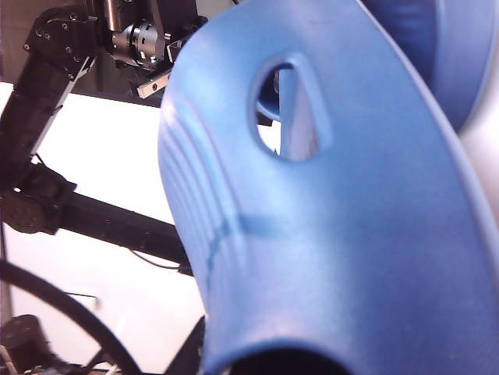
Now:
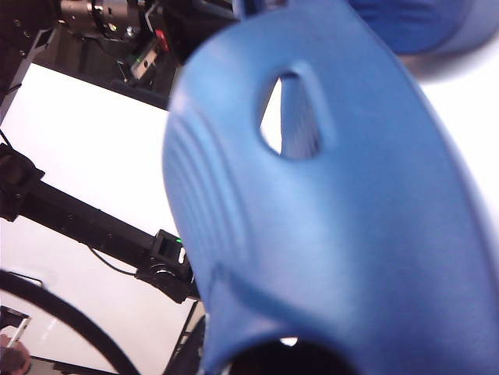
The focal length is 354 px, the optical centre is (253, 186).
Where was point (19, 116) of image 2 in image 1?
[47, 143]
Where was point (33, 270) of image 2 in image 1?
[87, 287]
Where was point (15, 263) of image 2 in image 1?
[70, 283]
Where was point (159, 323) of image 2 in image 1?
hidden
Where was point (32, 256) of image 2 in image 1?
[83, 274]
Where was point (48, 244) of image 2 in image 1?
[96, 260]
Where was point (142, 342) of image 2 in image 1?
hidden
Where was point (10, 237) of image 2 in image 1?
[60, 260]
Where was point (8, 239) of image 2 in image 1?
[58, 261]
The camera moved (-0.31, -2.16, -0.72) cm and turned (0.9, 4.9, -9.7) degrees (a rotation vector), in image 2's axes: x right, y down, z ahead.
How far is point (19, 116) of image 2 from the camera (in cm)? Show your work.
Same point in image 1: (47, 143)
Lens distortion: small
Without the rotation = (47, 143) rotated by (-0.9, -4.9, 9.7) degrees = (16, 108)
Disparity in y = 108 - 116 = -8 px, too small to triangulate
Estimated depth ≈ 107.3 cm
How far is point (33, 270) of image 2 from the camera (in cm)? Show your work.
Same point in image 1: (87, 287)
Lens distortion: small
Without the rotation = (87, 287) rotated by (-0.9, -4.9, 9.7) degrees = (32, 264)
Disparity in y = 264 - 270 = -6 px, too small to triangulate
Estimated depth ≈ 126.9 cm
